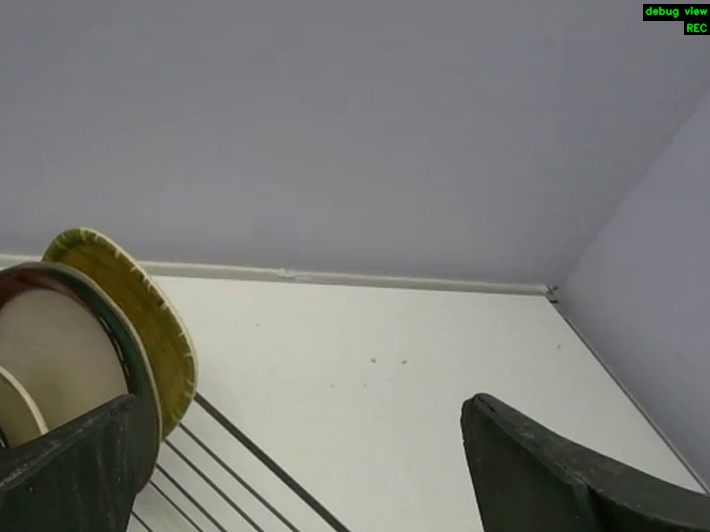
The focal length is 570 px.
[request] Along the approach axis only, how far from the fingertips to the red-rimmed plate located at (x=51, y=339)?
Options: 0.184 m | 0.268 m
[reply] 0.184 m
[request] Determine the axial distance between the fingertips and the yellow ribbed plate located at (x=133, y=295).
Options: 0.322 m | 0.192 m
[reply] 0.192 m
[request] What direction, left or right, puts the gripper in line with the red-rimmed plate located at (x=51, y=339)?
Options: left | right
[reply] left
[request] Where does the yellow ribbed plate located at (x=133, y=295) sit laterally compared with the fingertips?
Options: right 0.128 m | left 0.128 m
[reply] left 0.128 m
